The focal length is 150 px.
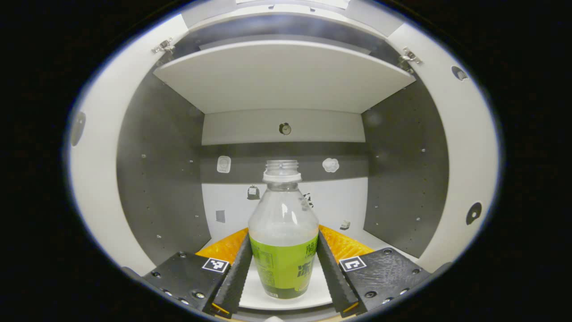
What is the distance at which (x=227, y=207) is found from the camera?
1.074ft

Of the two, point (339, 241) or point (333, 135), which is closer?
point (339, 241)

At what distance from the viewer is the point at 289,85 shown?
0.250m

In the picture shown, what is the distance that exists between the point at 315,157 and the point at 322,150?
29 mm

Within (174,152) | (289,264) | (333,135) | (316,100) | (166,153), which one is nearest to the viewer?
(289,264)

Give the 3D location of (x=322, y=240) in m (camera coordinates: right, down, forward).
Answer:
(0.033, 0.078, 0.106)

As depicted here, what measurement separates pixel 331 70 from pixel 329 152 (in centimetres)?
23.2

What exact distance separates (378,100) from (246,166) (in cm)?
39.1

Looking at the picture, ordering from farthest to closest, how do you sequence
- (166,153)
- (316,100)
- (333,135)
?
(333,135) > (316,100) > (166,153)

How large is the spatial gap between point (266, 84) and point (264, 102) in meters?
0.081

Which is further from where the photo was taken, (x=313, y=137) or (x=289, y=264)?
(x=313, y=137)

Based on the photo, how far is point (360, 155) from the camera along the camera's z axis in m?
0.375

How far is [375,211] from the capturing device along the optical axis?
321mm

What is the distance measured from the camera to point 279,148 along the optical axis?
0.351 m

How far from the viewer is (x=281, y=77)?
22.0cm

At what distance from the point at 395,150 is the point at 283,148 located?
27.3cm

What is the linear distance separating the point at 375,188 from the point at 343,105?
0.274 metres

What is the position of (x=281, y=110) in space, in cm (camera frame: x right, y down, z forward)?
(-1.1, -16.0, 36.0)

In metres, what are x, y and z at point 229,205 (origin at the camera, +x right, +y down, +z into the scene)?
(-0.140, 0.123, 0.328)

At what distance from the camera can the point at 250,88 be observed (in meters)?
0.250

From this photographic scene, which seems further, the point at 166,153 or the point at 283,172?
the point at 166,153

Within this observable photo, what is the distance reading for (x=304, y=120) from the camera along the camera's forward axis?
36.4 centimetres

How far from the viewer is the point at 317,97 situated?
0.302 metres
